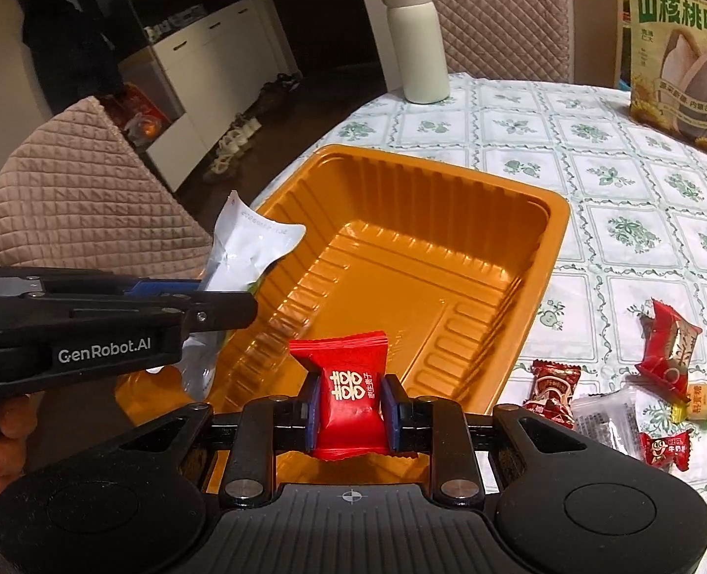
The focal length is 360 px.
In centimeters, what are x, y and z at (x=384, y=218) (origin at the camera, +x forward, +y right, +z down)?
(31.5, 2.7, -6.0)

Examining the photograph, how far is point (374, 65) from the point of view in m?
2.52

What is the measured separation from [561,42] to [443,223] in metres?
0.97

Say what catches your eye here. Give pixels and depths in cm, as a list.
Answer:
- red candy [349,391]: 13.6 cm

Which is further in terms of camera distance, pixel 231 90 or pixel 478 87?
pixel 231 90

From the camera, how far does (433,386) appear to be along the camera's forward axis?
0.23 meters

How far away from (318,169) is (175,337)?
0.22 m

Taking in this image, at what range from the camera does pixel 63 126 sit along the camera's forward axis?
0.53 m

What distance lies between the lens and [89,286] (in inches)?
5.82

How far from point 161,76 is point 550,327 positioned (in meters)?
2.16

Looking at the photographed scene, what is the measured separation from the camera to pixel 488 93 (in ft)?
1.46

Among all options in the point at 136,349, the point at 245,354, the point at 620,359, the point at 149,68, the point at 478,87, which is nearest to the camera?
the point at 136,349

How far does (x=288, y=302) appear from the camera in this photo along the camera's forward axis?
0.30 m

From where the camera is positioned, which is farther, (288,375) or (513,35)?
(513,35)

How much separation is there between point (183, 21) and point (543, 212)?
8.552 ft

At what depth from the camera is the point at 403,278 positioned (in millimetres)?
286

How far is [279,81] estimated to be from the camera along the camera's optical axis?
99.96 inches

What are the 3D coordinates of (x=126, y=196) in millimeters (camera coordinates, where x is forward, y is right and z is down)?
(694, -507, -206)
